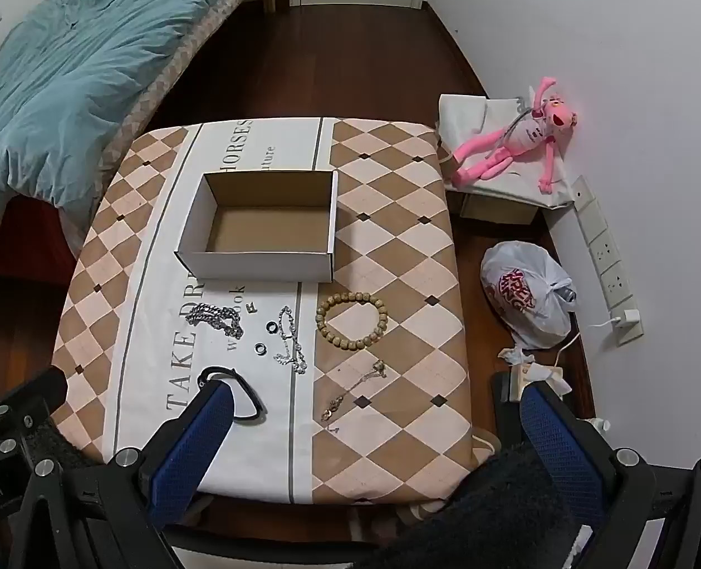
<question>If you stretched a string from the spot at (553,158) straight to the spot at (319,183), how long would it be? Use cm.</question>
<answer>73.5</answer>
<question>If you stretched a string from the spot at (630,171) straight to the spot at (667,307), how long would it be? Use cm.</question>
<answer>31.0</answer>
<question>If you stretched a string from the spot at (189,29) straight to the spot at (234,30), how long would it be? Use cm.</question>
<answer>123.9</answer>
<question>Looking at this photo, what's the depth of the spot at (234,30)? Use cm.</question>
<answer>164.2</answer>
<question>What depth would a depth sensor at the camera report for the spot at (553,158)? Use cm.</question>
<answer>78.7</answer>
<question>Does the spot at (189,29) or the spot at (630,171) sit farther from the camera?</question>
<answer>spot at (189,29)</answer>
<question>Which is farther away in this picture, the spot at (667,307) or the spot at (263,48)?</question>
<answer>spot at (263,48)</answer>
